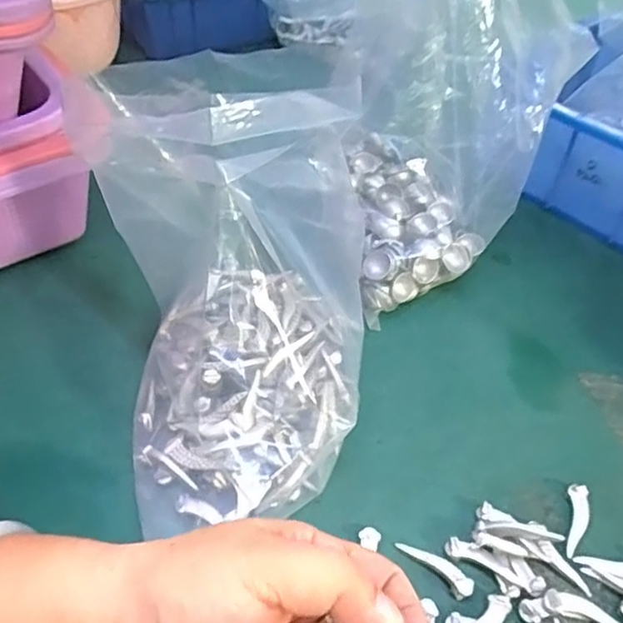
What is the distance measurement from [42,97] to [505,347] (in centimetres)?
32.3

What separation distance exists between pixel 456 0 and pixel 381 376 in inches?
8.66

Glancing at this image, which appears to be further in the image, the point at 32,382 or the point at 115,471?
the point at 32,382

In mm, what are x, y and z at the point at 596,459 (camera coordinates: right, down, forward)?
(157, 81, 340)

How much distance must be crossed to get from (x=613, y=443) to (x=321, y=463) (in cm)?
16.9

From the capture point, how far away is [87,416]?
34.3cm

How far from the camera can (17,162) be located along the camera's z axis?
0.35m

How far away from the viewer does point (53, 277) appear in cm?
41.7

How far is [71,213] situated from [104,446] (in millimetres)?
167

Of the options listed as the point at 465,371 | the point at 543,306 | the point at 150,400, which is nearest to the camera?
the point at 150,400

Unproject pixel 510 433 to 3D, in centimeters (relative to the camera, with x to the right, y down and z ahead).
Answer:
(11.3, 6.9, 35.1)

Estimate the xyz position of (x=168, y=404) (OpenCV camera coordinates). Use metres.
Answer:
(-0.078, 0.051, 0.337)

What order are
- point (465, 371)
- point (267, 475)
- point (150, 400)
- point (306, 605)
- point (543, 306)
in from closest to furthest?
point (306, 605)
point (267, 475)
point (150, 400)
point (465, 371)
point (543, 306)

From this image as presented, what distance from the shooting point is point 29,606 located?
208mm

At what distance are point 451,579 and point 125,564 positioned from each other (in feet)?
0.50

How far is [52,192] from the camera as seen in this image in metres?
0.38

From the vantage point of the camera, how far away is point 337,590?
20.5cm

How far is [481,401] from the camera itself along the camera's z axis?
1.209 ft

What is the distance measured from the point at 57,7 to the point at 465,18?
1.194 feet

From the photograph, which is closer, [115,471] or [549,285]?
[115,471]

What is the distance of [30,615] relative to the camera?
0.678 feet

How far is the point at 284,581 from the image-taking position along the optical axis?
201 mm

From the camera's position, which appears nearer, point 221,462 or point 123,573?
point 123,573
